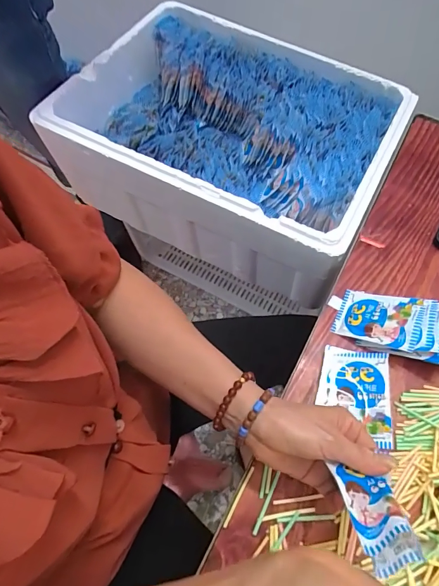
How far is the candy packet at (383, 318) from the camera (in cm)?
46.8
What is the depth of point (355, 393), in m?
0.422
